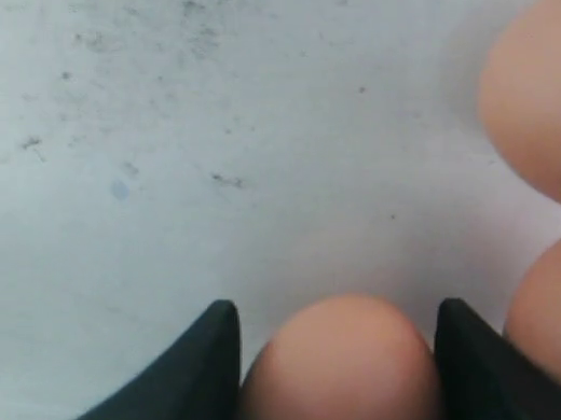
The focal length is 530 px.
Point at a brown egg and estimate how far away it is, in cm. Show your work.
Location: (341, 392)
Edges: (243, 386), (439, 386)
Span in pixels = 439 - 243 = 196 px
True span ~ 3.7 cm
Depth = focal length * true span / span in pixels = 530 * 3.7 / 196 = 10.0 cm
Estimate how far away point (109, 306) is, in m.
0.131
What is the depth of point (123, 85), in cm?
11.4
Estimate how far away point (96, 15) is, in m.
0.109
